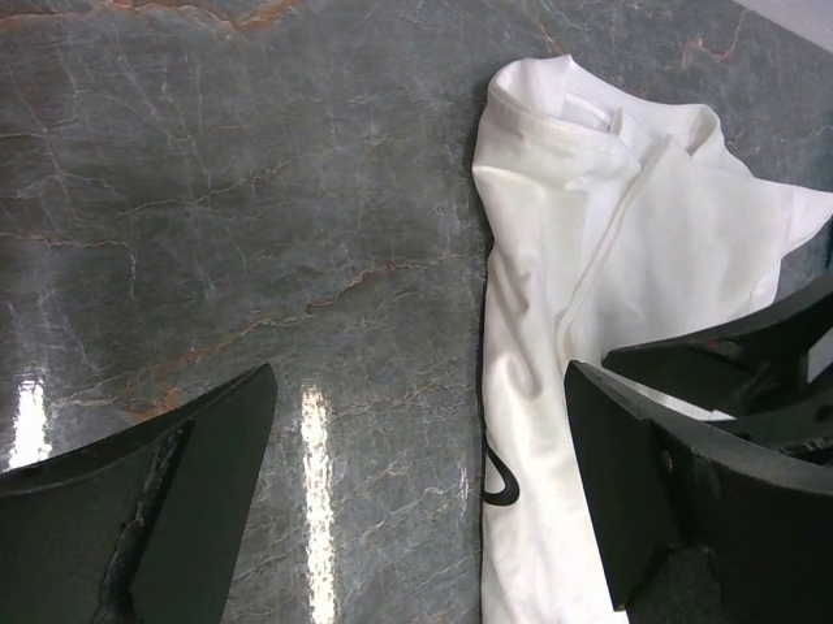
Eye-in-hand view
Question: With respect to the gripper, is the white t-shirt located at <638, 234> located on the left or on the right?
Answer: right

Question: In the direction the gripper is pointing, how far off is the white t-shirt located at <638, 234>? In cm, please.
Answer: 15.5

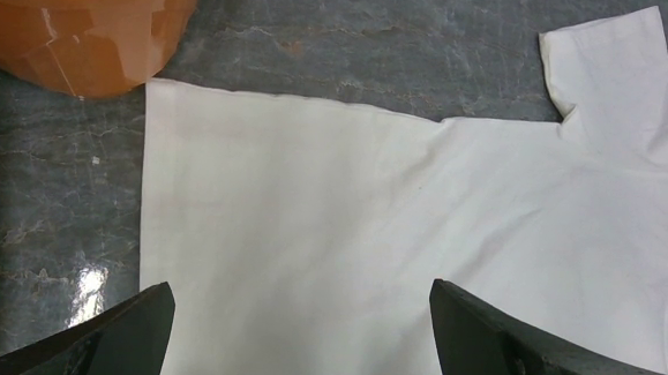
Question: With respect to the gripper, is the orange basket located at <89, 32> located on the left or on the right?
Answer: left

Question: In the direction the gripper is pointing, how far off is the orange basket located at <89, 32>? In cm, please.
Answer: 11.6

